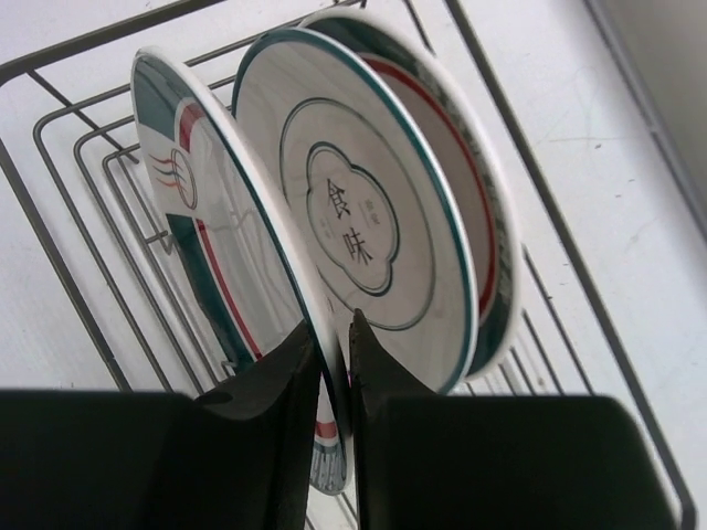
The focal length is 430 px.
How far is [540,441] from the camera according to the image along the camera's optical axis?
1.26 inches

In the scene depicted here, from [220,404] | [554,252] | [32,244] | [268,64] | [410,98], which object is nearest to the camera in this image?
[220,404]

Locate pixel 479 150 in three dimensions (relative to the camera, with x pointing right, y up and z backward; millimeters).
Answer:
(44, 42, -151)

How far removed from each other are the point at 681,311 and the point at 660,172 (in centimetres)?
13.3

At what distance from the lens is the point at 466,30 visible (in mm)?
369

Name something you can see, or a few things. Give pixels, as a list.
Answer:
- teal-banded plate (183, 189)

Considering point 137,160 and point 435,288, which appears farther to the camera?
point 137,160

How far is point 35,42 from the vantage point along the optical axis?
0.992 feet

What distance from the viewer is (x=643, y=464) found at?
0.031 metres

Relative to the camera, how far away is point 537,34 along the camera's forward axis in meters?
0.383

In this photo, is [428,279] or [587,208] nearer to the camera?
[428,279]

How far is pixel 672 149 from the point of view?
1.335 feet

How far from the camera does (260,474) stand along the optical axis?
0.058 meters

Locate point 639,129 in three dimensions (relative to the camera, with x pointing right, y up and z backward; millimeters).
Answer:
(267, 133, -401)

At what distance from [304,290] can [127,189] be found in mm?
255

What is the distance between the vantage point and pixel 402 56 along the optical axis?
158 mm

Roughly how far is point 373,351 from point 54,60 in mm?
340

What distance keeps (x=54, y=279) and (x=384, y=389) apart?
1.004 feet
